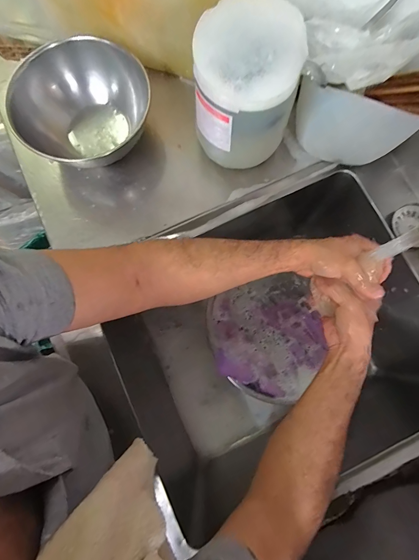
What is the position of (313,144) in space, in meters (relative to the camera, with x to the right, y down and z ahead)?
(0.182, -0.236, 0.514)

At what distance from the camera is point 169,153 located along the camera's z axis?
560 millimetres

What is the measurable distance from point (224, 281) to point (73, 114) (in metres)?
0.441

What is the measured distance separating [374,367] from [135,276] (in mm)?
668

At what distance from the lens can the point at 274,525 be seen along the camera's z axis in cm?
27.6

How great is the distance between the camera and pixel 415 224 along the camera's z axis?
0.499 m

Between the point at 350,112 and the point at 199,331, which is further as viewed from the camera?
the point at 199,331

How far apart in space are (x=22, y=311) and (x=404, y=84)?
1.683ft

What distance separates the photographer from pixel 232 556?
0.240m

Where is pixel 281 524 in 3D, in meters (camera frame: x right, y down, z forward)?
(0.068, 0.229, 0.276)

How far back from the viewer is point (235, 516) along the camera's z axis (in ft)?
0.992

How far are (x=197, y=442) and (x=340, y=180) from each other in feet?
2.123

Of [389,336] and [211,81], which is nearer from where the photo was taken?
[211,81]

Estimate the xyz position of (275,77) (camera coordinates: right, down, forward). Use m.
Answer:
(0.079, -0.240, 0.351)

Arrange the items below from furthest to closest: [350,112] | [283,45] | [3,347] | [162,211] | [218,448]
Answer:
[218,448] → [162,211] → [350,112] → [283,45] → [3,347]

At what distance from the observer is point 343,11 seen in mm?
401

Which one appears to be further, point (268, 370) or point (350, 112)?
point (268, 370)

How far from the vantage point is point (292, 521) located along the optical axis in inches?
10.95

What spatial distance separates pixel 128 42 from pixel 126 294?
50.8 centimetres

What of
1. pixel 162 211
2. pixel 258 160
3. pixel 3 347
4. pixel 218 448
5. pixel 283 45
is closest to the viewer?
pixel 3 347

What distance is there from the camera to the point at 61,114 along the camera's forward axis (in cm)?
52.8

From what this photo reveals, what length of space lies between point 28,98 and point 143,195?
0.228 metres

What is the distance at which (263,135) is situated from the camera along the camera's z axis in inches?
16.62
